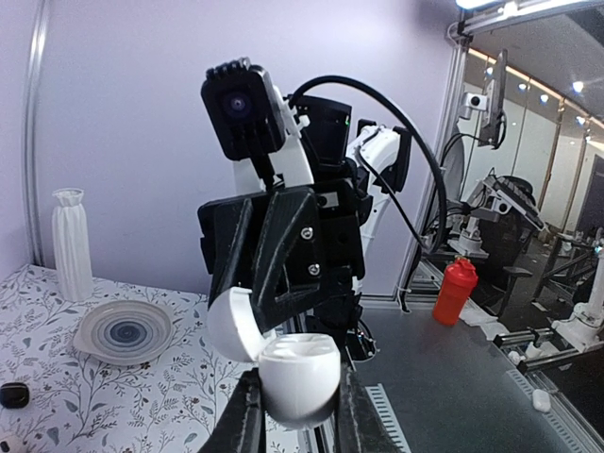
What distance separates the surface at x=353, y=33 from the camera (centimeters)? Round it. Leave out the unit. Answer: 63
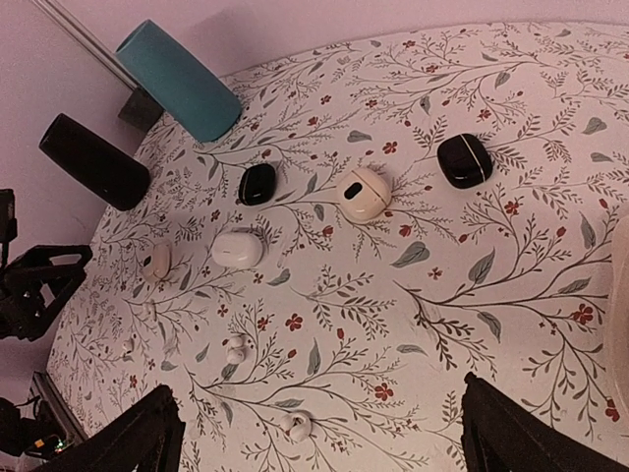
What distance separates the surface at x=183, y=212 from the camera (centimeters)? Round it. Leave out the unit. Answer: 47
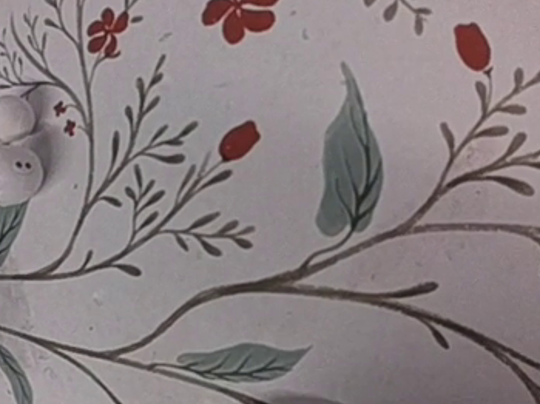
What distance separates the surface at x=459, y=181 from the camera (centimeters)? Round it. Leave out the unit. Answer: 9
